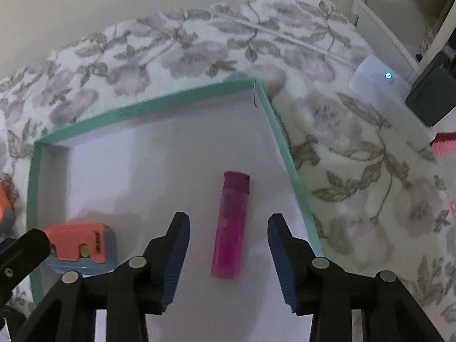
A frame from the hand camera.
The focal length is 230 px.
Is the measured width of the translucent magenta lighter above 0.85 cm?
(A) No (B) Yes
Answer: B
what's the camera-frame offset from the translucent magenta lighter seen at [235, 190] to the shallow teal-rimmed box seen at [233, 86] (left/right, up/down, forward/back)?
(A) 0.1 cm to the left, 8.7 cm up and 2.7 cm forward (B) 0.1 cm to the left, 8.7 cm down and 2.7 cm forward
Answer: A
